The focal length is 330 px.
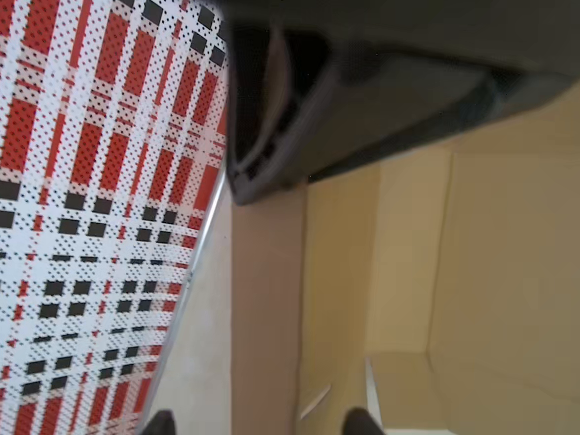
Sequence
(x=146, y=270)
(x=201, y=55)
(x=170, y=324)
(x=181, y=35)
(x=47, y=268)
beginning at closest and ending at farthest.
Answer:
(x=47, y=268) < (x=181, y=35) < (x=201, y=55) < (x=146, y=270) < (x=170, y=324)

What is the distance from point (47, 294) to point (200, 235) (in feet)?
0.717

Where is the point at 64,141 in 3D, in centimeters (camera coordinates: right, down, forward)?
(-25.6, -8.0, 36.3)

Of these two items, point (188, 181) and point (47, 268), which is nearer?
point (47, 268)

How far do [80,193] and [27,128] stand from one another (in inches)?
3.39

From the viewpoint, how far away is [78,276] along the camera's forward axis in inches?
16.48

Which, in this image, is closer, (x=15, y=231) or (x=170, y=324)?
(x=15, y=231)

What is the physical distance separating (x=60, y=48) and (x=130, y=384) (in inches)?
18.52

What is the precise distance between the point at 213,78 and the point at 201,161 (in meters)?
0.111

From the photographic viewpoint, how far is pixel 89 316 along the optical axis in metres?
0.446

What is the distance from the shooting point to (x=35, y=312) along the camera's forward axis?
390 mm

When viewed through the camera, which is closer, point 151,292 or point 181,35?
point 181,35

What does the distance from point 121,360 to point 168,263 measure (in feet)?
0.544

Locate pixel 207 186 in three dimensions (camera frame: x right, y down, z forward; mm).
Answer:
(-132, -45, 521)

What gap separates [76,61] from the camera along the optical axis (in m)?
0.350

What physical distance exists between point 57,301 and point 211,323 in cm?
20.3

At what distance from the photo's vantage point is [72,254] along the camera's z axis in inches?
15.95

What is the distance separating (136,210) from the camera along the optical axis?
1.491ft

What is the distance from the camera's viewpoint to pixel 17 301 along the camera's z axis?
371 mm

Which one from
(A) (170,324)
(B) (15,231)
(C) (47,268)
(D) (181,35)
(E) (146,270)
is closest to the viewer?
(B) (15,231)

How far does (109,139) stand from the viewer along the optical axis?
40.0 cm

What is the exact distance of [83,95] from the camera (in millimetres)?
364

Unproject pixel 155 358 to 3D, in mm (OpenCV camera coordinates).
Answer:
(-236, 231, 553)
